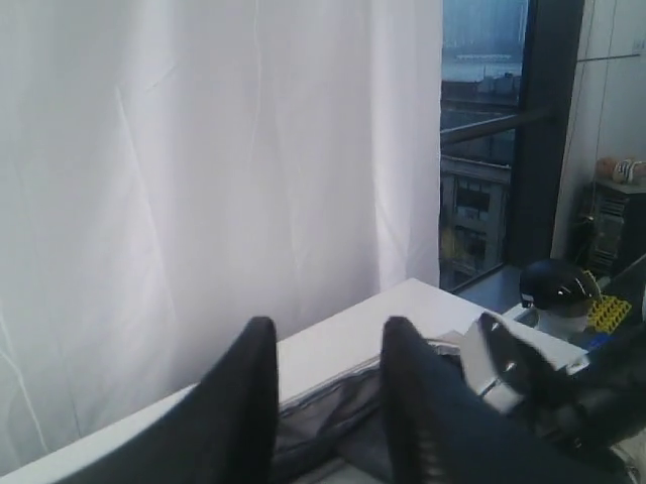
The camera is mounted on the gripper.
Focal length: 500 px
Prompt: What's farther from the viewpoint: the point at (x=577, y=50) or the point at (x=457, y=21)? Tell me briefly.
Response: The point at (x=457, y=21), by depth.

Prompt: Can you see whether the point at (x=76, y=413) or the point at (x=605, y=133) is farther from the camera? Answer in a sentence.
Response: The point at (x=605, y=133) is the more distant one.

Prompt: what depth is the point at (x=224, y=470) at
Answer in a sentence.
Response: That's 6.1 cm.

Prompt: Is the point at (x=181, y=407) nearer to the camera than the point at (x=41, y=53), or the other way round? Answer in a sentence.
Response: The point at (x=181, y=407) is nearer the lens.

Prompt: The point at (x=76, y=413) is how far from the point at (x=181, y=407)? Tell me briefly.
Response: Roughly 76.9 cm in a straight line.

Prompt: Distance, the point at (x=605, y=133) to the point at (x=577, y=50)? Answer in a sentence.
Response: I get 46.9 cm.

